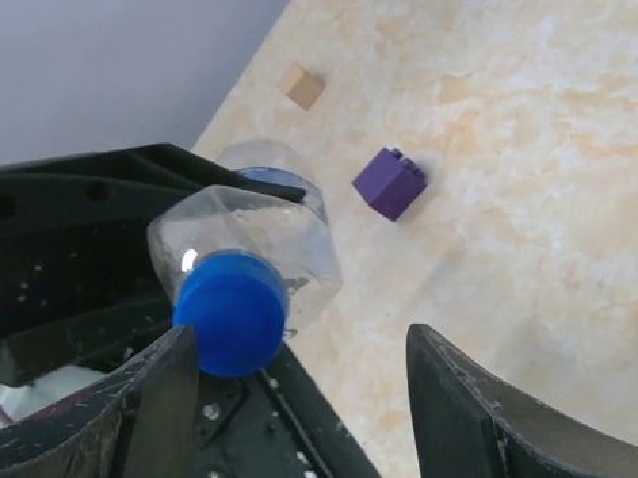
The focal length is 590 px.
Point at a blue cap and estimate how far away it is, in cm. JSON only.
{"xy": [232, 295], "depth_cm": 15.0}
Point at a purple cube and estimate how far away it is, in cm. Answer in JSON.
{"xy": [392, 180], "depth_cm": 42.4}
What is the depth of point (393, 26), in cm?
53.9
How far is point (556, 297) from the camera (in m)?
0.341
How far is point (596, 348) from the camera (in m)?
0.314
